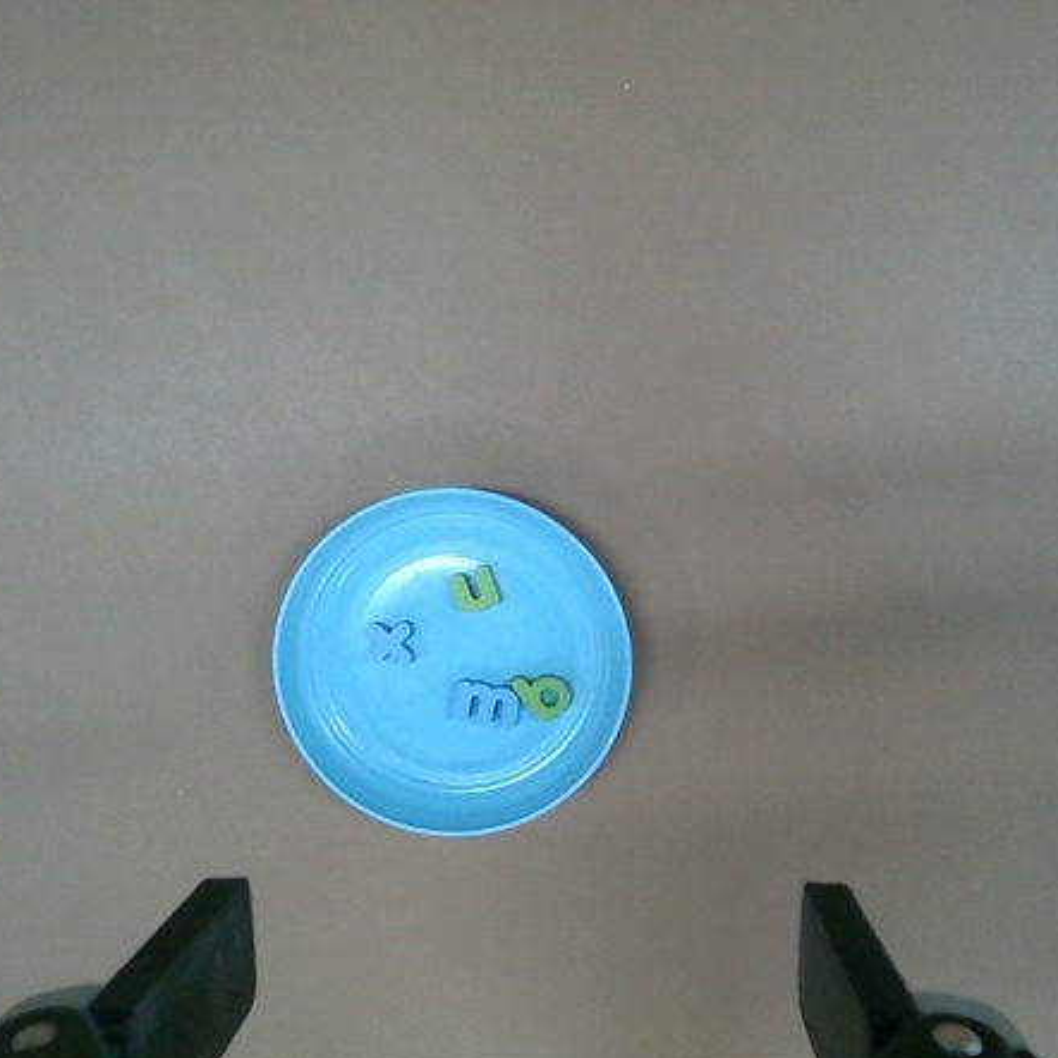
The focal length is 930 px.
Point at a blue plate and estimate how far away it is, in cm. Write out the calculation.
Pixel: (451, 635)
Edges: (274, 661), (630, 661)
Size in pixels = 630 − 274 = 356 px
True size ≈ 20.0 cm
Distance from the camera = focal length × true size ÷ size in pixels = 930 × 20.0 ÷ 356 = 52.2 cm
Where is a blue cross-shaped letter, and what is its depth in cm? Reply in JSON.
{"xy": [388, 640], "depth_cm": 53.4}
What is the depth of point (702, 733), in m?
0.554
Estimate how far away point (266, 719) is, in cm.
54.8
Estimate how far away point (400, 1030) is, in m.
0.583
